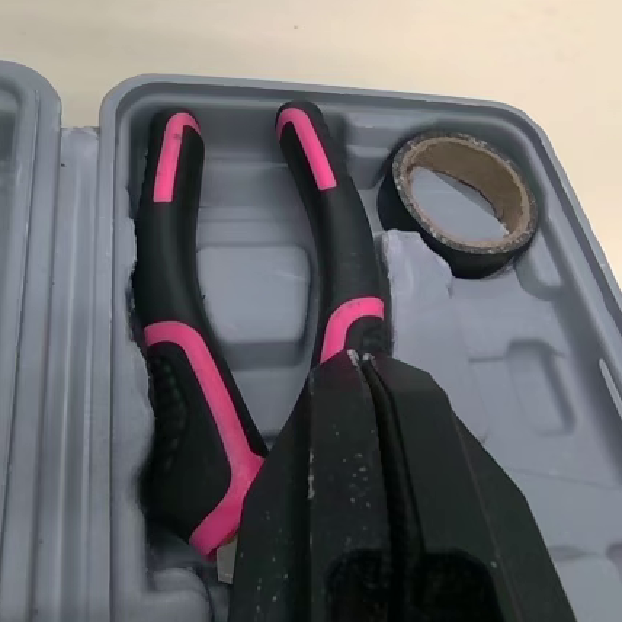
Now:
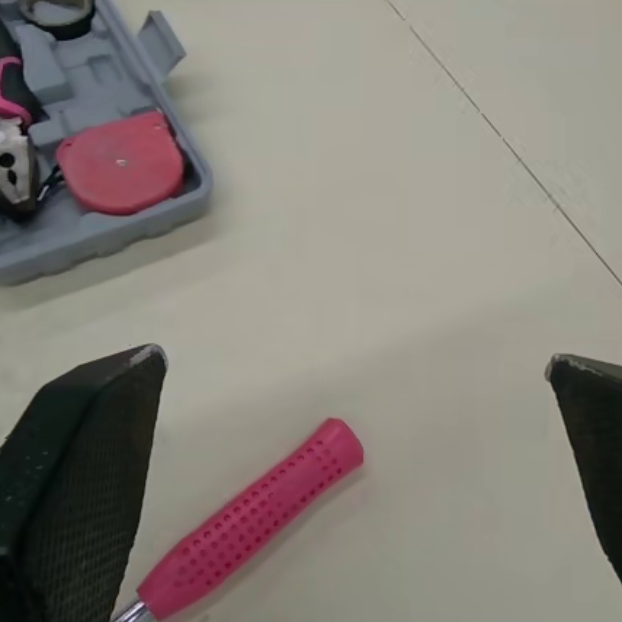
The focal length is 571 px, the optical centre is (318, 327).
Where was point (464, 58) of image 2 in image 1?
out of view
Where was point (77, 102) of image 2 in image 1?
hidden
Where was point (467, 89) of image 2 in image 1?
out of view
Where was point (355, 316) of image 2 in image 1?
out of view
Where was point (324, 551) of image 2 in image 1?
out of view
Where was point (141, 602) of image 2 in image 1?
out of view
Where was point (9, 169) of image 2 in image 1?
out of view
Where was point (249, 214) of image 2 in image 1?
out of view
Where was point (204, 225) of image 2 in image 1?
out of view
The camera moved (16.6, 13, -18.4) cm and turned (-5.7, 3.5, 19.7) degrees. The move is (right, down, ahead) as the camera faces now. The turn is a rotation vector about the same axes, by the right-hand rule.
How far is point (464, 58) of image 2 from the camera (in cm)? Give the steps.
Same point in image 1: out of view, so can't triangulate
Estimated depth ≈ 37.2 cm
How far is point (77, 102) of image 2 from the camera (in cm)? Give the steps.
Same point in image 1: hidden, so can't triangulate
Estimated depth ≈ 30.6 cm
